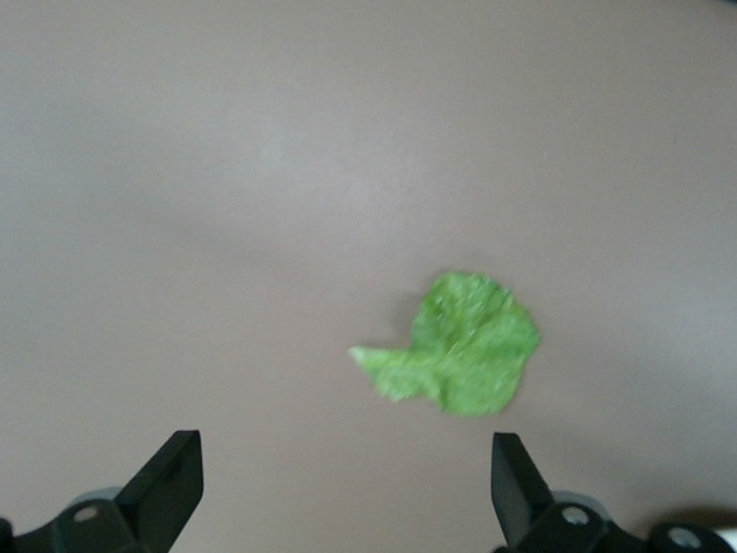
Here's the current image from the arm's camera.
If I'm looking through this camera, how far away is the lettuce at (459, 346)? Approx. 444 millimeters.
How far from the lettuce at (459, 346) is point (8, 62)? Approx. 577 millimeters.
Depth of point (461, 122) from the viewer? Approx. 447 millimeters.
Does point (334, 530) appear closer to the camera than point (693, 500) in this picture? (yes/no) No.
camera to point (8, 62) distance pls Approx. 548 millimeters.
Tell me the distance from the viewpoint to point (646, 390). Approx. 422 millimeters.
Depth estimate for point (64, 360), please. Approx. 547 millimeters.
